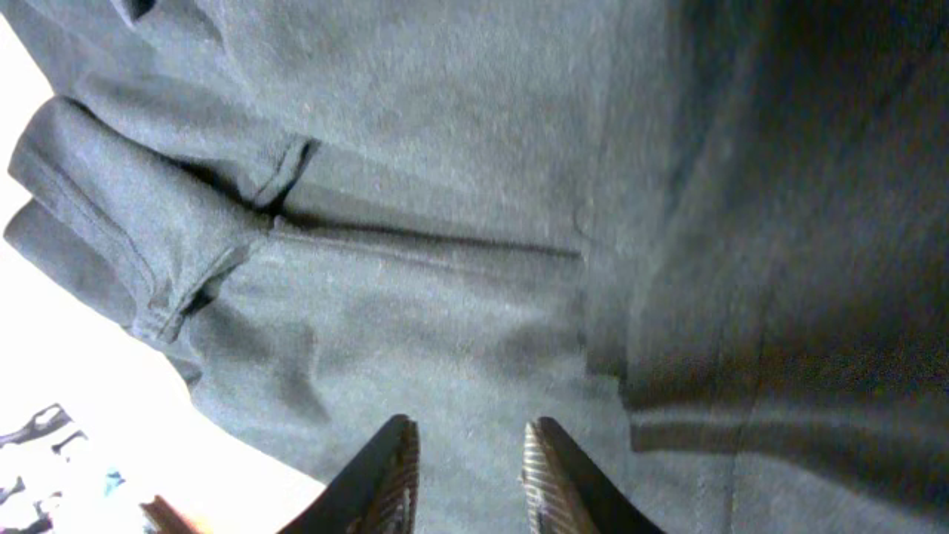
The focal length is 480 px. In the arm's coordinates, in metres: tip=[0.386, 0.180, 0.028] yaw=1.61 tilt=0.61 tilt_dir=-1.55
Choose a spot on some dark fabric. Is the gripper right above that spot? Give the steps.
Dark fabric: pixel (479, 215)
Spot straight below the gripper: (539, 368)
Error right in the picture ≈ -0.020 m
Error up in the picture ≈ 0.035 m
Picture right, in the arm's axes = (cos(yaw), sin(yaw)) = (cos(1.61), sin(1.61)) = (-0.039, 0.999)
Picture up, in the arm's axes = (-sin(yaw), cos(yaw)) = (-0.999, -0.039)
Move = error right * picture right + error up * picture up = -0.020 * (-0.039, 0.999) + 0.035 * (-0.999, -0.039) = (-0.034, -0.021) m
Goal = tip + move = (0.386, 0.180) + (-0.034, -0.021) = (0.352, 0.159) m
Length of the move = sqrt((-0.034)^2 + (-0.021)^2) = 0.040 m
Lined up (within 0.02 m)? 0.040 >= 0.02, so no
